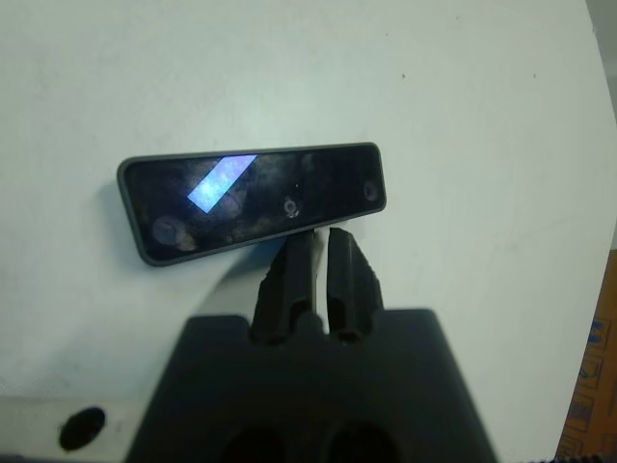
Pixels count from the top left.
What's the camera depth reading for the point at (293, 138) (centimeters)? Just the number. 11.3
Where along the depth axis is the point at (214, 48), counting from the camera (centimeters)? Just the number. 9.4
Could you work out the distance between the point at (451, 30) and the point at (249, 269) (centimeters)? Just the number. 18.2
